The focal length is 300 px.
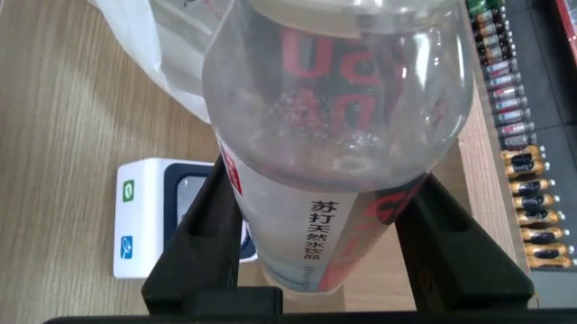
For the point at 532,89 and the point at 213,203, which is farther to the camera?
the point at 532,89

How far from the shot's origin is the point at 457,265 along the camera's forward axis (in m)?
0.070

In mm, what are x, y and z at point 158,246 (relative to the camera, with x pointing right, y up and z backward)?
(-99, -64, -223)

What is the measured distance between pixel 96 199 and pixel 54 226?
34 mm

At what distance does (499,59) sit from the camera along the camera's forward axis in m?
1.750

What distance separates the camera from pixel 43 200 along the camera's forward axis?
22.0 cm

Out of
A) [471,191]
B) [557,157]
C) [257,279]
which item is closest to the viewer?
[471,191]

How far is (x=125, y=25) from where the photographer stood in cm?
25.7

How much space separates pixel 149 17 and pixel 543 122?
6.689 ft

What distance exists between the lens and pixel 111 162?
0.262 metres

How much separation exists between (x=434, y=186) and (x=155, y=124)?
282mm

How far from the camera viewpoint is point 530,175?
1589 millimetres

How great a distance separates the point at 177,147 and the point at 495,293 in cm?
30.4

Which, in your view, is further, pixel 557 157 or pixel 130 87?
pixel 557 157

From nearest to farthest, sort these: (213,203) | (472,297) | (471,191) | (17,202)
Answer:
(472,297) → (213,203) → (17,202) → (471,191)

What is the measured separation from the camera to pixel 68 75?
0.247 metres

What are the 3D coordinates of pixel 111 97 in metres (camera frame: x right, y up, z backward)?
(-0.163, 0.059, -0.271)

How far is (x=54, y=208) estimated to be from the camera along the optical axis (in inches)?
8.86

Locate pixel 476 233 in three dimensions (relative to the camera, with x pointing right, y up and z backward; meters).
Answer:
(0.048, -0.019, -0.076)

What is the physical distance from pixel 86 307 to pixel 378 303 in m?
0.371

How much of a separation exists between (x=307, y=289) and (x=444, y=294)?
65mm

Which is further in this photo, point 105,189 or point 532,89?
point 532,89

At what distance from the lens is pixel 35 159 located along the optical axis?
0.723 feet
